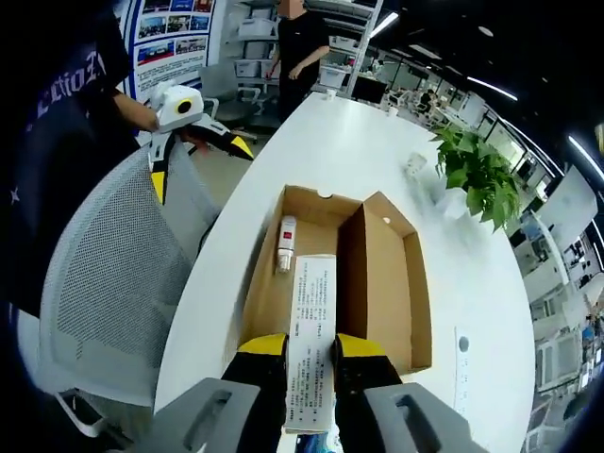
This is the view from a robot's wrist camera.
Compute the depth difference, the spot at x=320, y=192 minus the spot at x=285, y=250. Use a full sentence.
Along the optical axis, the spot at x=320, y=192 is offset behind the spot at x=285, y=250 by 15.5 cm.
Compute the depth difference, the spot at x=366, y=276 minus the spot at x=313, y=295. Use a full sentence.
Along the optical axis, the spot at x=366, y=276 is offset behind the spot at x=313, y=295 by 15.7 cm.
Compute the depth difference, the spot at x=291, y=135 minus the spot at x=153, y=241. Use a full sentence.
Along the optical axis, the spot at x=291, y=135 is offset behind the spot at x=153, y=241 by 42.0 cm.
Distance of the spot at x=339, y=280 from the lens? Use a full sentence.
Looking through the camera, the spot at x=339, y=280 is about 36.9 cm away.
